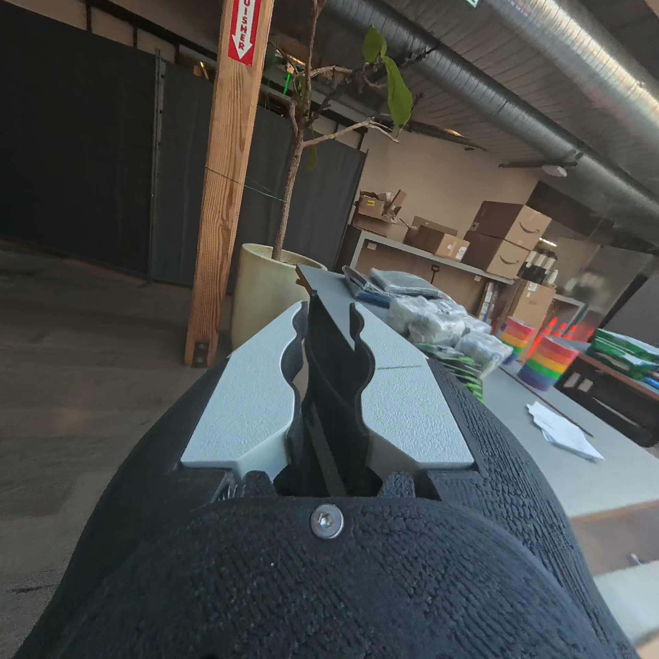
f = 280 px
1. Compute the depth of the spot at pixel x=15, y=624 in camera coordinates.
Roughly 0.73 m
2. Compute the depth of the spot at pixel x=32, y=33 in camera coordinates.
Roughly 1.97 m
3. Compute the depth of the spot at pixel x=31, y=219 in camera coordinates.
Roughly 2.47 m
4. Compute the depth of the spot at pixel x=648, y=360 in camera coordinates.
Roughly 1.66 m
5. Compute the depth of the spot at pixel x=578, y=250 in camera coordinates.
Roughly 4.94 m
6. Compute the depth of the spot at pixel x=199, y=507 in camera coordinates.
Roughly 0.06 m
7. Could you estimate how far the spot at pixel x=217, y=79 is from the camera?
Roughly 1.22 m
